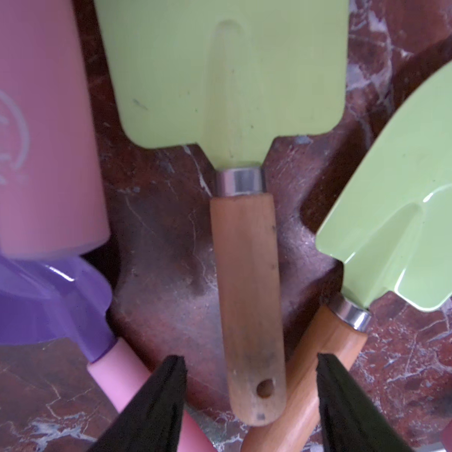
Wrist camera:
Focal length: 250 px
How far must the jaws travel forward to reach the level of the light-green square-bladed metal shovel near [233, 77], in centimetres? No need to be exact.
3 cm
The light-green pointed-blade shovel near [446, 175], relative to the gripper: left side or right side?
Right
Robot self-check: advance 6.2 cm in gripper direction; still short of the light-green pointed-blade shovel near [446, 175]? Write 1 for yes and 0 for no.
0
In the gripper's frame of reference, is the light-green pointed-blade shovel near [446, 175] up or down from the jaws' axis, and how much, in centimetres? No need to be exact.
Up 6 cm
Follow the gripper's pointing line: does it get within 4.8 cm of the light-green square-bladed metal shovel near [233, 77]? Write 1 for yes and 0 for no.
0
